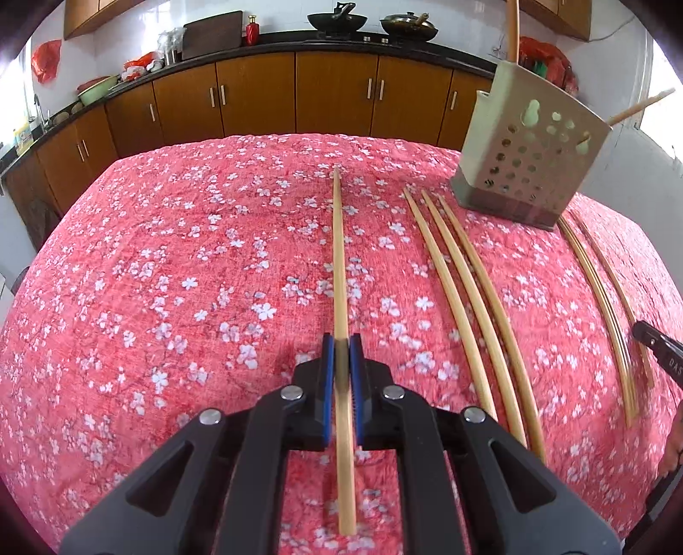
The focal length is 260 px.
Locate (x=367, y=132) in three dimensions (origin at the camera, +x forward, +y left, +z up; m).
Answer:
(1.154, -0.132, 0.723)

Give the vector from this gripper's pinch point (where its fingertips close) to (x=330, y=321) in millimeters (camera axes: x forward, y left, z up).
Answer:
(4, 5, 13)

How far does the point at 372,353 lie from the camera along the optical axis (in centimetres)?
12.5

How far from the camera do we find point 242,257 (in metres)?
0.16

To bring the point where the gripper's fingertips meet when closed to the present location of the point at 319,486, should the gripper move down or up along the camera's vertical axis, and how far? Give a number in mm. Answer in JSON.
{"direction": "down", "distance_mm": 51}

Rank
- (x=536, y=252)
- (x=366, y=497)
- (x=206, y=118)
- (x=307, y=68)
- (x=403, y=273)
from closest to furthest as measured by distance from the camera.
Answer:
(x=366, y=497), (x=403, y=273), (x=536, y=252), (x=307, y=68), (x=206, y=118)

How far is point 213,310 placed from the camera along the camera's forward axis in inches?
5.25

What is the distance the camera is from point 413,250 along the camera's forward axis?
17.2 centimetres

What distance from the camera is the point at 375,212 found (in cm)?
19.7

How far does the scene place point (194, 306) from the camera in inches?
5.27

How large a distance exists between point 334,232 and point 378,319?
69mm

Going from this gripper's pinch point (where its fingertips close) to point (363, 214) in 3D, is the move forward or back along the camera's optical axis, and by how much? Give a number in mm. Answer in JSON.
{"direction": "forward", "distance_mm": 63}

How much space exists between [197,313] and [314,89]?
120.7 cm

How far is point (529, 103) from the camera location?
122mm

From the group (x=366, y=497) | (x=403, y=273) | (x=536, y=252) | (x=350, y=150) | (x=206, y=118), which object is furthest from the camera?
(x=206, y=118)

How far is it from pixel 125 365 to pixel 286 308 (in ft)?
0.34

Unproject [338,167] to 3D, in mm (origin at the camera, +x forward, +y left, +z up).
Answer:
(238, 2, 108)

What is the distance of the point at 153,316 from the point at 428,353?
15.7 centimetres

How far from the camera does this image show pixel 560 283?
0.537ft

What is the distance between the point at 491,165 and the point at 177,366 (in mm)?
258

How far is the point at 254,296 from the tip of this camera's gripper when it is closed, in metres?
0.06

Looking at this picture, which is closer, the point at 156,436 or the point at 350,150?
the point at 156,436

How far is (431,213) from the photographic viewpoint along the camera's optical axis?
19.9 centimetres

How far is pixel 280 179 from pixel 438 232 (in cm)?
14.3

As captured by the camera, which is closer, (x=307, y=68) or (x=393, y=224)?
(x=393, y=224)

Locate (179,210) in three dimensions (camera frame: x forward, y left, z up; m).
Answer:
(0.188, 0.138, 0.058)

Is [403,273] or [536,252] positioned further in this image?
[536,252]
